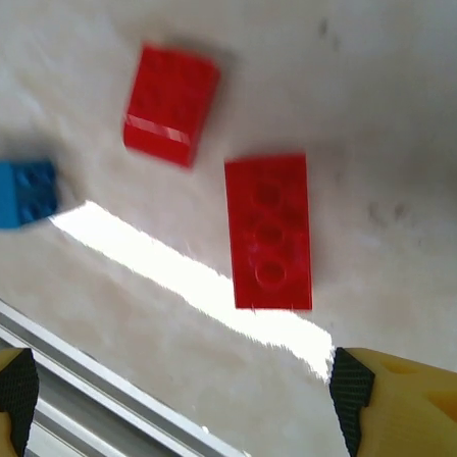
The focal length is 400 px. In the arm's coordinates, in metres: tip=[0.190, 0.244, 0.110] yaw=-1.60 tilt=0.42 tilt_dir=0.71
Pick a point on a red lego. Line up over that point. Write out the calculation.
Red lego: at (265, 186)
Where the gripper would land: (237, 274)
Error right in the image ≈ 0.010 m
Error up in the image ≈ 0.037 m
Image right, in the arm's axes = (cos(yaw), sin(yaw)) = (cos(-1.60), sin(-1.60)) = (-0.029, -1.000)
Image up, in the arm's axes = (-sin(yaw), cos(yaw)) = (1.000, -0.029)
Move = error right * image right + error up * image up = 0.010 * (-0.029, -1.000) + 0.037 * (1.000, -0.029) = (0.037, -0.011) m
New position = tip + move = (0.190, 0.244) + (0.037, -0.011) = (0.227, 0.233) m
Distance to move = sqrt(0.037^2 + (-0.011)^2) = 0.039 m
Lined up to begin with (within 0.02 m)? 0.039 >= 0.02, so no
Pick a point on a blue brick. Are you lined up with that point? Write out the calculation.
Blue brick: at (0, 194)
Where the gripper would land: (237, 274)
Error right in the image ≈ -0.107 m
Error up in the image ≈ 0.033 m
Image right, in the arm's axes = (cos(yaw), sin(yaw)) = (cos(-1.60), sin(-1.60)) = (-0.029, -1.000)
Image up, in the arm's axes = (-sin(yaw), cos(yaw)) = (1.000, -0.029)
Move = error right * image right + error up * image up = -0.107 * (-0.029, -1.000) + 0.033 * (1.000, -0.029) = (0.036, 0.106) m
New position = tip + move = (0.190, 0.244) + (0.036, 0.106) = (0.226, 0.350) m
Distance to move = sqrt(0.036^2 + 0.106^2) = 0.112 m
Lined up (within 0.02 m)? 0.112 >= 0.02, so no
